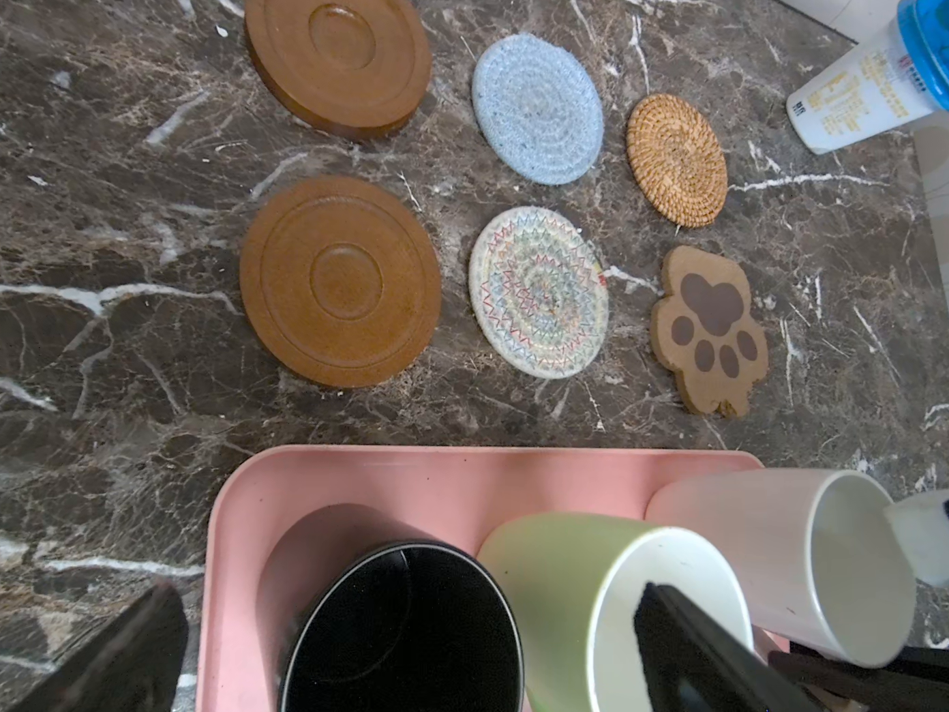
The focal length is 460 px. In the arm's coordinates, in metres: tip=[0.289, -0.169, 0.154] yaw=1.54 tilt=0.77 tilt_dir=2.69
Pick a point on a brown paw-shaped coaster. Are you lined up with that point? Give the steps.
Brown paw-shaped coaster: at (708, 331)
Going straight down, the gripper lands at: (352, 565)
Offset right in the picture: about 0.295 m
Offset up in the picture: about 0.118 m
Picture right, in the arm's axes = (cos(yaw), sin(yaw)) = (cos(1.54), sin(1.54)) = (0.031, 1.000)
Picture up, in the arm's axes = (-sin(yaw), cos(yaw)) = (-1.000, 0.031)
Move = offset right * picture right + offset up * picture up = 0.295 * (0.031, 1.000) + 0.118 * (-1.000, 0.031) = (-0.109, 0.299) m
New position = tip + move = (0.289, -0.169) + (-0.109, 0.299) = (0.180, 0.130) m
Distance to move = sqrt((-0.109)^2 + 0.299^2) = 0.318 m
Lined up (within 0.02 m)? 0.318 >= 0.02, so no
